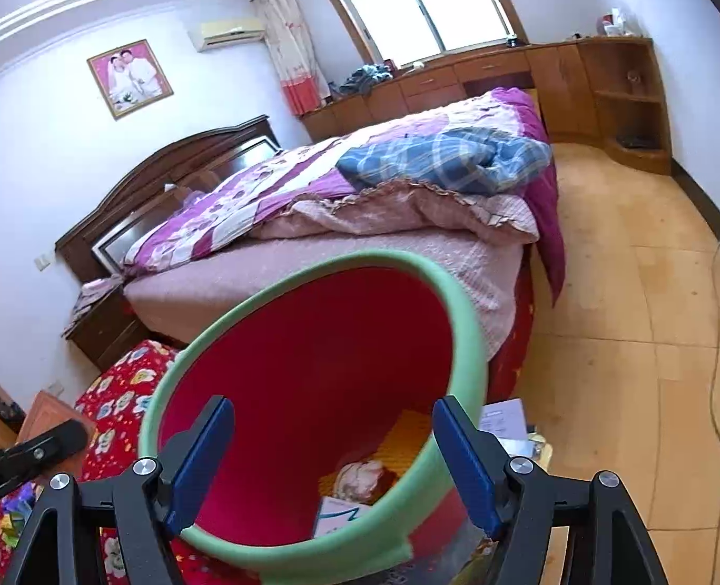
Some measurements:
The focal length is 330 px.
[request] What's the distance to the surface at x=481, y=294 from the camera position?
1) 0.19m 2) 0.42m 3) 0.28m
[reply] 2
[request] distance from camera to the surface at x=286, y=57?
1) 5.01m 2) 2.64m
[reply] 2
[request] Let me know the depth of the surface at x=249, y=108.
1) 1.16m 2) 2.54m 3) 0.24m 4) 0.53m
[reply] 2
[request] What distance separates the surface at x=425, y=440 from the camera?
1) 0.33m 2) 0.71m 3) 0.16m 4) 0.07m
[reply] 1
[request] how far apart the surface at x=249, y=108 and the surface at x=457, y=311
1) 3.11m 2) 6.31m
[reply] 1
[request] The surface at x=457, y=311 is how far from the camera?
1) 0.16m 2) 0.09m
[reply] 1
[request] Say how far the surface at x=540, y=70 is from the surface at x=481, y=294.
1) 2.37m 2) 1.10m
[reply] 1
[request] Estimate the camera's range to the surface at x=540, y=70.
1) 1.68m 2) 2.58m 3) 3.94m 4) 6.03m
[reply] 1
